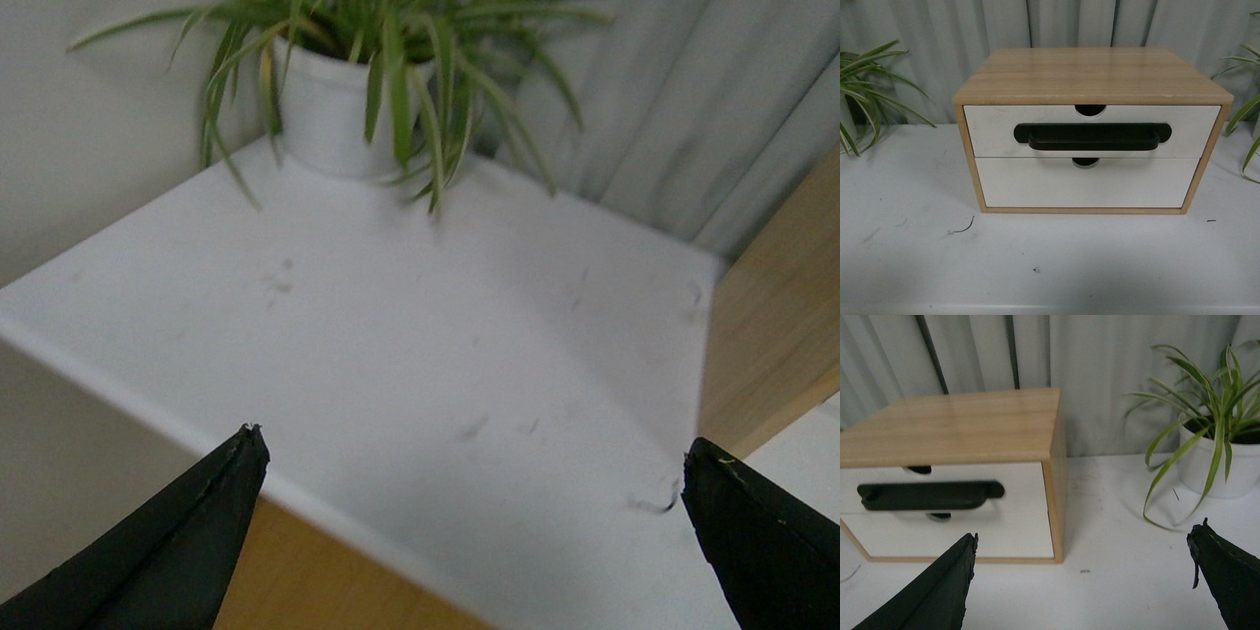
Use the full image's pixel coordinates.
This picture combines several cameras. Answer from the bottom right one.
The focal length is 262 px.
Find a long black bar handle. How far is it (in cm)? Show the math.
Position in the image: (928, 496)
Edges: (861, 497), (1003, 494)
Size in pixels = sqrt((1003 - 861)^2 + (497 - 494)^2) = 142 px
Actual size: about 18.8 cm
Distance from the camera = focal length * actual size / size in pixels = 262 * 18.8 / 142 = 34.7 cm
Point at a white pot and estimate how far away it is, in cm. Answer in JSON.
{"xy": [1241, 471], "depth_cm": 47.5}
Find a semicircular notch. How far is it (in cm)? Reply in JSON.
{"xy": [919, 471], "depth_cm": 34.0}
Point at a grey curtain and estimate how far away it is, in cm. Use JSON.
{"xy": [1102, 374], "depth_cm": 56.1}
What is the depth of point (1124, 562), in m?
0.427
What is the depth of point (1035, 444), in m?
0.326
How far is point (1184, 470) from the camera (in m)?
0.565
